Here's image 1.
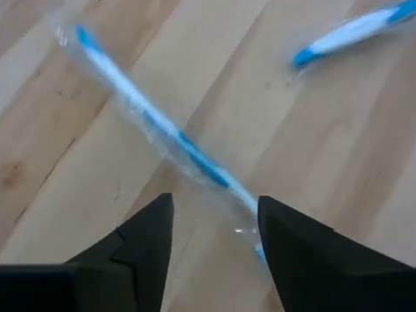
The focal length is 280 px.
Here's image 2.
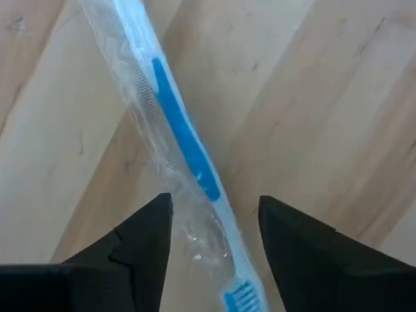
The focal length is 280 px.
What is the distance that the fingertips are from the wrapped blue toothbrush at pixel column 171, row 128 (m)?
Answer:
0.037
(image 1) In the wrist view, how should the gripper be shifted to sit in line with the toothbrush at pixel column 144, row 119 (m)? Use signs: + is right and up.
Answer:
(-0.036, +0.020)
